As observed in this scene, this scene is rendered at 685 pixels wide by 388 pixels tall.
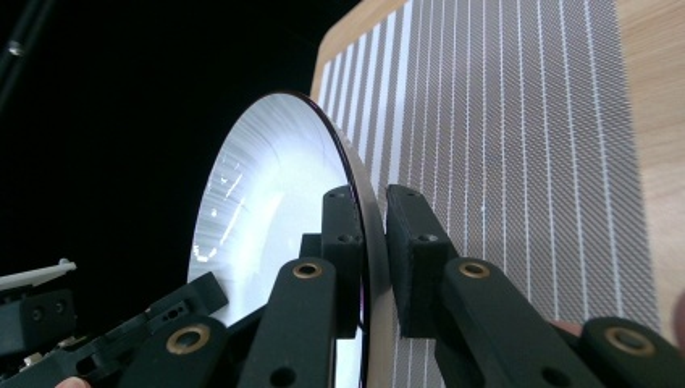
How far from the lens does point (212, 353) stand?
5.1 centimetres

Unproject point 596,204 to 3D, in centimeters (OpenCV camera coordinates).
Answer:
(12.3, 0.5, 16.8)

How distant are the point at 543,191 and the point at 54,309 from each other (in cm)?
31.6

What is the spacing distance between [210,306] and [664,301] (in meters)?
0.218

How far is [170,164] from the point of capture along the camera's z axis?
36.47 inches

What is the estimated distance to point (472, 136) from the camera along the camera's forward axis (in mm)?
238

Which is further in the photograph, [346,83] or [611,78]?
[346,83]

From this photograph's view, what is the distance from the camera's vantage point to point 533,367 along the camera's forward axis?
46mm

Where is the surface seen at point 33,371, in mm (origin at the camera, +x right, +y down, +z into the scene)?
(-155, 89, 176)

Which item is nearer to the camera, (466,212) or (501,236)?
(501,236)

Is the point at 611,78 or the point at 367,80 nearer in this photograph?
the point at 611,78

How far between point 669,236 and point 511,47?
0.148 metres

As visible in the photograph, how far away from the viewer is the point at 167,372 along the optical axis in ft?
0.157

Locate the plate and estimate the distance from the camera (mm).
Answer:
[275,210], 181 mm

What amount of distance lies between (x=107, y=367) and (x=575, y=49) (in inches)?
12.30

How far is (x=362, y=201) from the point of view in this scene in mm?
96

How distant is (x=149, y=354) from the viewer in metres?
0.050

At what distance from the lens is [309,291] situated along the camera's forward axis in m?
0.062
